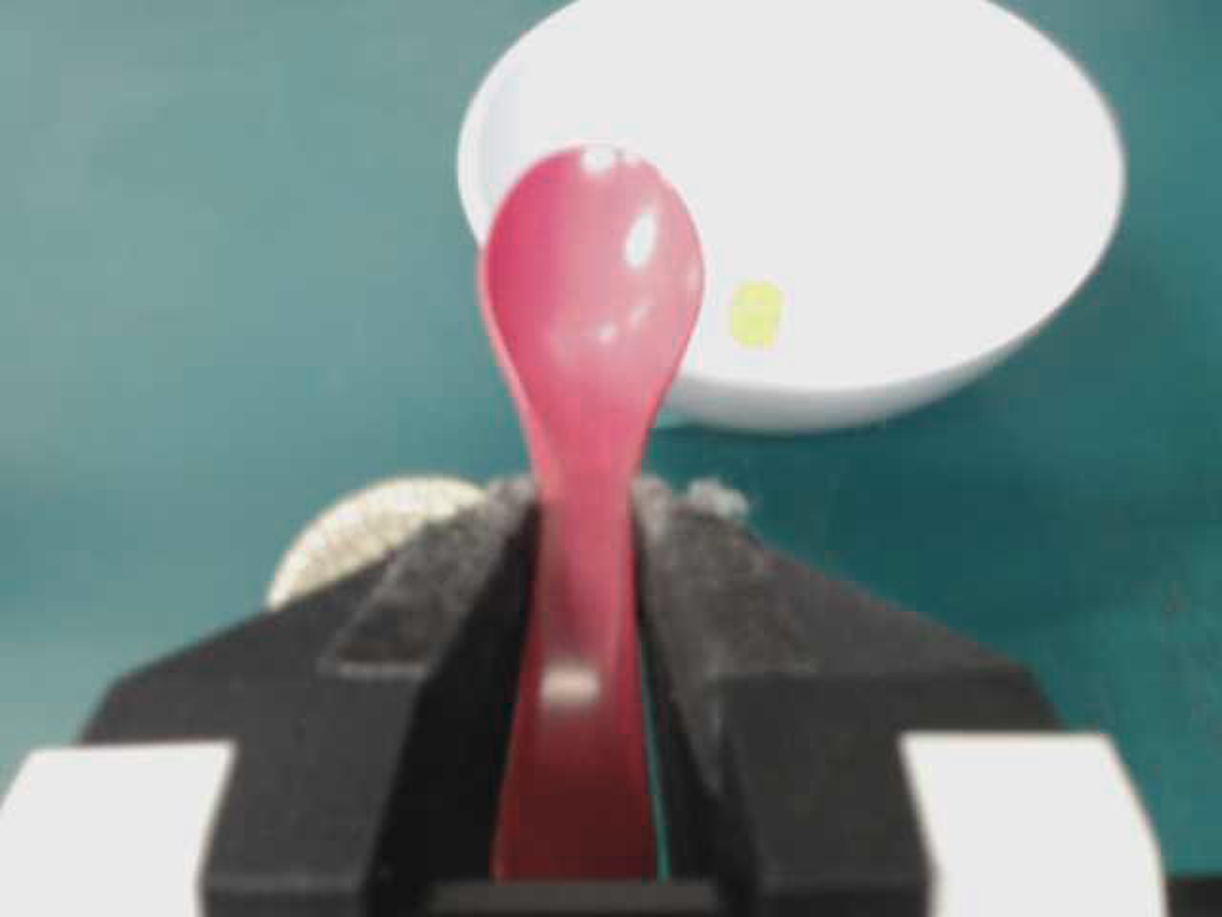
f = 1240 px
| camera-to-bowl distance | 35 cm |
| the block span | 2 cm |
| the block at (758,312) ↔ the bowl at (860,132) distance | 8 cm |
